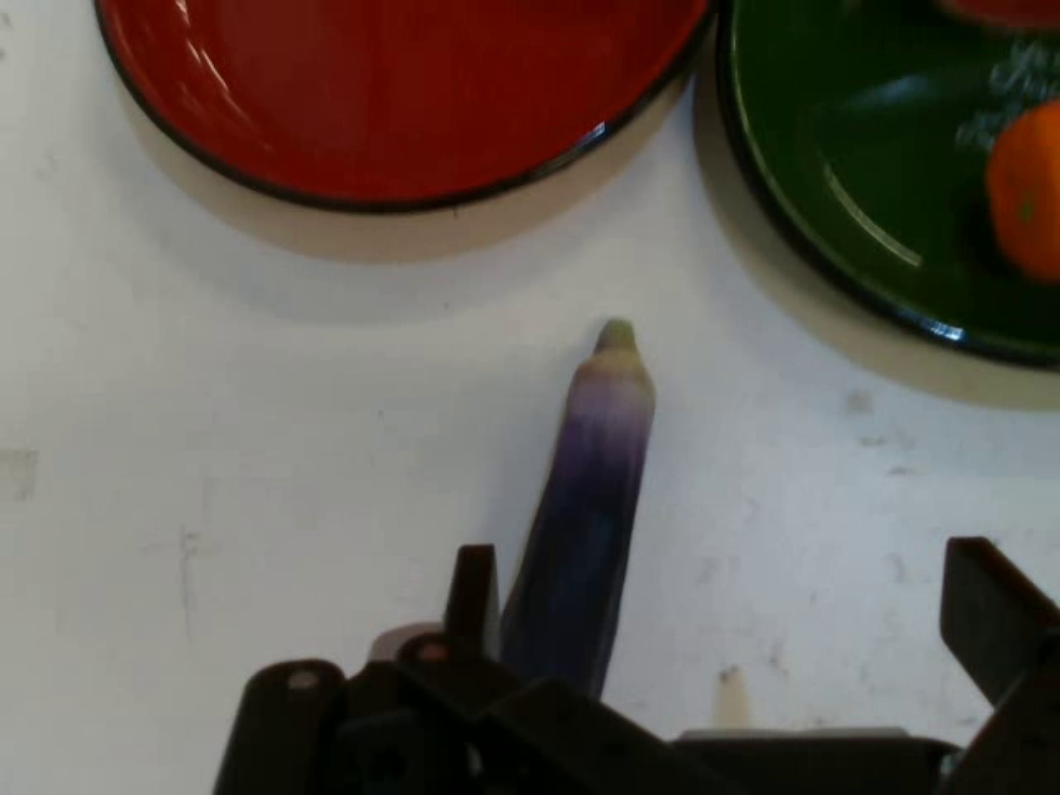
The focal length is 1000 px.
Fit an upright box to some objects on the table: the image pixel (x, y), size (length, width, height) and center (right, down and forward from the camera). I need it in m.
- purple eggplant: [560, 618], [0.121, 0.032, 0.040], [0.020, 0.030, 0.324] m

